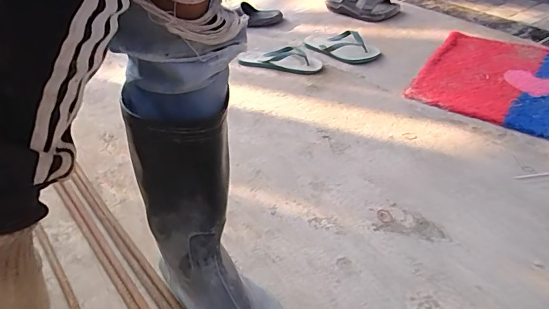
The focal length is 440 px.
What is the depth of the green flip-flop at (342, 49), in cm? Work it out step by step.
Edge pixels: (309, 36), (373, 61)
Actual size: about 24.1 cm
Size in the image = sqrt((373 - 309)^2 + (61 - 36)^2) = 69 px
Depth = focal length * actual size / size in the image = 440 * 24.1 / 69 = 153.7 cm
